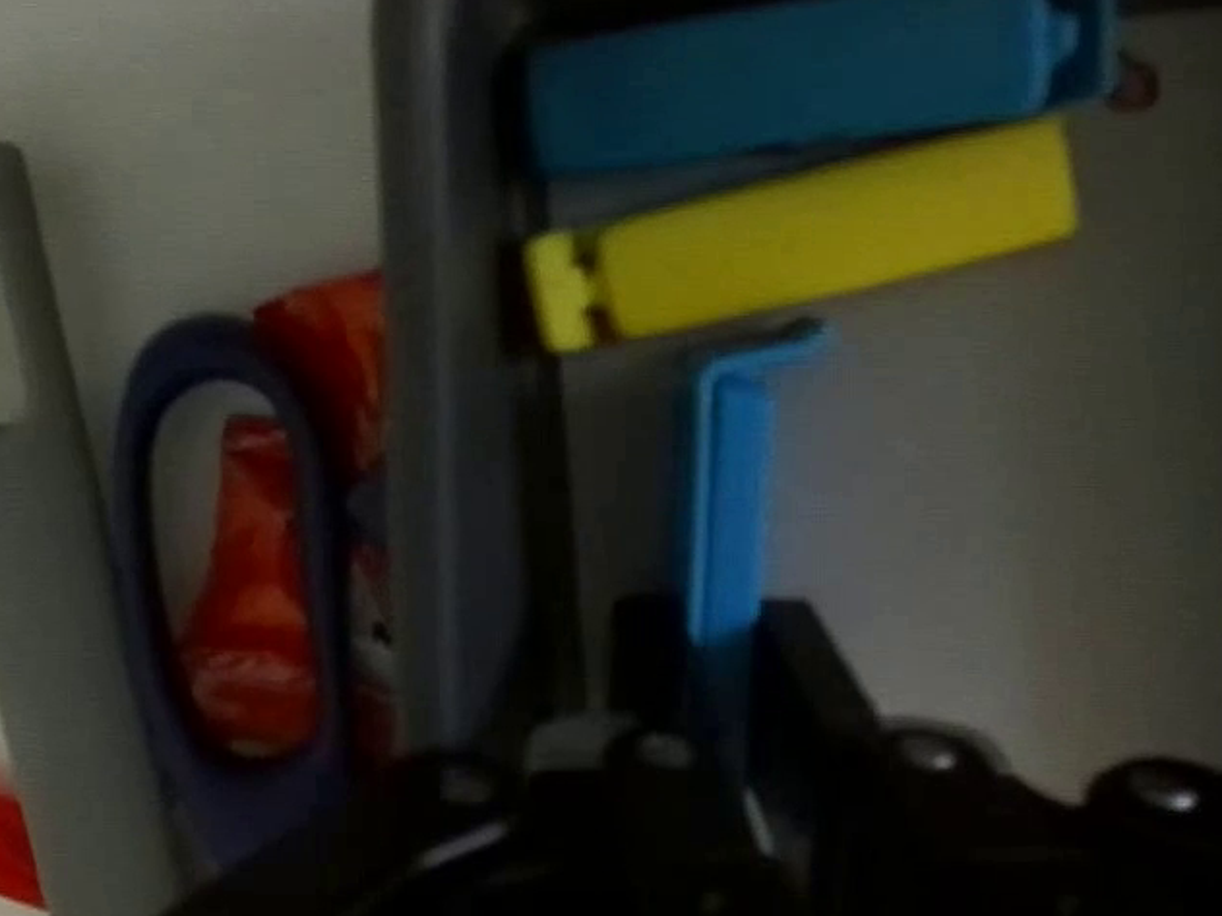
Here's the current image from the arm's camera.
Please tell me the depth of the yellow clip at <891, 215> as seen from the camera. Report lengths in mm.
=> 161 mm
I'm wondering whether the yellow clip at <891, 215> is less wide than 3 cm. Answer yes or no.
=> yes
